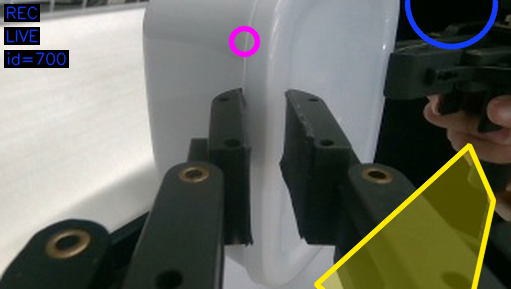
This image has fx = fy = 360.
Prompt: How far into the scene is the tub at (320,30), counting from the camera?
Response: 15.9 centimetres

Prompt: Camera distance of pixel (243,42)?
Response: 11.9 centimetres

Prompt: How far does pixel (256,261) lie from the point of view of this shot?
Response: 14.4 centimetres

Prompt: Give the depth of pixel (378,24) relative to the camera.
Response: 19.8 centimetres

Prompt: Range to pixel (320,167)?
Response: 8.1 centimetres

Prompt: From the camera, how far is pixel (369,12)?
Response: 18.6 centimetres

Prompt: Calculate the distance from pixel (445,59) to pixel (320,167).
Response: 16.9 centimetres

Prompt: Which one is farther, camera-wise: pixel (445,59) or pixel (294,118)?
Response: pixel (445,59)

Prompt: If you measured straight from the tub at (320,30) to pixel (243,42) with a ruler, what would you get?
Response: 5.5 centimetres

